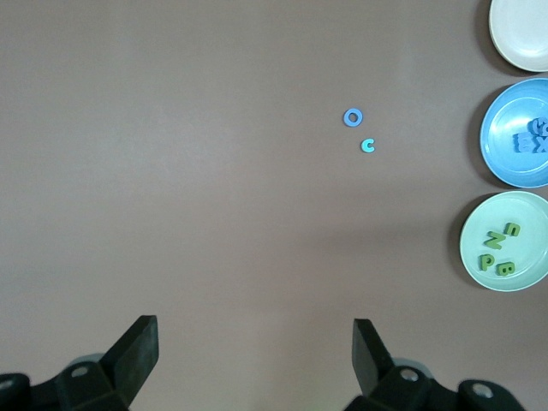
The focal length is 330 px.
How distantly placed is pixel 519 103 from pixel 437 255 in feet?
1.061

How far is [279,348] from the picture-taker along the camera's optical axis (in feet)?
2.254

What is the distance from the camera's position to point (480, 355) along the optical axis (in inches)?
27.18

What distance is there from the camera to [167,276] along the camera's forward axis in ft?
2.186

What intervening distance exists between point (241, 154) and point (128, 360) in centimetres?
53.7

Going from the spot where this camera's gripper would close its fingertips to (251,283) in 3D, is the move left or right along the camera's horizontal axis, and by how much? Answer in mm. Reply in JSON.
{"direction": "left", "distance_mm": 41}

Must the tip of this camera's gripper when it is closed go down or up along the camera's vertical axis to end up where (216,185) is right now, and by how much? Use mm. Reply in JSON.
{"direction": "up", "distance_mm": 108}

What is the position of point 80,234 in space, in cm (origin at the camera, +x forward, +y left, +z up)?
(65.4, 39.0, -5.0)

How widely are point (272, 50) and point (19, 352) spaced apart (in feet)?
2.611

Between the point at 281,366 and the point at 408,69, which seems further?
the point at 281,366

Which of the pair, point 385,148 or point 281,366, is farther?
point 281,366

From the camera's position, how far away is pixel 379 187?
2.109 feet

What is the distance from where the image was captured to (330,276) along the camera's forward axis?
66.7cm

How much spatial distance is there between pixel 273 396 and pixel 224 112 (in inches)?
23.36

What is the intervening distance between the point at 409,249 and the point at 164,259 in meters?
0.489

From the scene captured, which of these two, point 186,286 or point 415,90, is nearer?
point 415,90

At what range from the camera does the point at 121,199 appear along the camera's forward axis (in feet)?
2.115

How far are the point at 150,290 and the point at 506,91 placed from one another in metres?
0.775

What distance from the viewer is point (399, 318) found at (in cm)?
67.9

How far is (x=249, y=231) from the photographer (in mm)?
654

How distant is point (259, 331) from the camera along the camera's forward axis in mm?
682

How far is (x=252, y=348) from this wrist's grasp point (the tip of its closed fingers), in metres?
0.571

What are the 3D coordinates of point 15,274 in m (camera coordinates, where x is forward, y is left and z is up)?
(0.664, 0.527, -0.132)

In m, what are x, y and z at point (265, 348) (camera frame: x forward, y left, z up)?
(0.687, 0.023, -0.288)

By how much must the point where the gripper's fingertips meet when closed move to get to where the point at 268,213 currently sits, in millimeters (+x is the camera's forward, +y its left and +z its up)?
(485, 6, 54)
